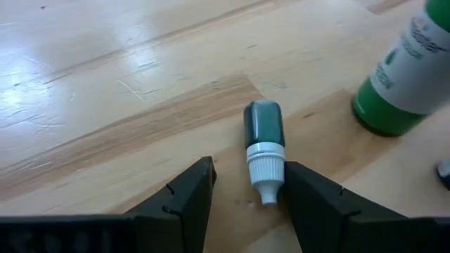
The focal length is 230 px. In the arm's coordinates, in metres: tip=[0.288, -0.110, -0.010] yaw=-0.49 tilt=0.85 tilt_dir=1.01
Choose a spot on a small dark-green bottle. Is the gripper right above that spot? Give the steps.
Small dark-green bottle: at (264, 133)
Where the gripper would land: (248, 168)
Offset right in the image ≈ 0.004 m
Offset up in the image ≈ 0.009 m
Image right, in the arm's axes = (cos(yaw), sin(yaw)) = (cos(-0.49), sin(-0.49)) = (0.882, -0.471)
Image up, in the arm's axes = (-sin(yaw), cos(yaw)) = (0.471, 0.882)
Move = offset right × image right + offset up × image up = 0.004 × (0.882, -0.471) + 0.009 × (0.471, 0.882) = (0.008, 0.006) m
Target = tip + move = (0.288, -0.110) + (0.008, 0.006) = (0.296, -0.104) m
Length of the move = √(0.008² + 0.006²) = 0.010 m
Lined up (within 0.02 m)? 0.010 < 0.02, so yes
